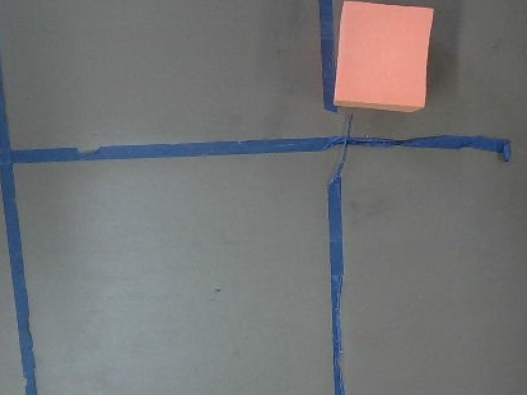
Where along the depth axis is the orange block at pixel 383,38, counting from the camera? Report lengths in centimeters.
37.8
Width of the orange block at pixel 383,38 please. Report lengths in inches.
2.2
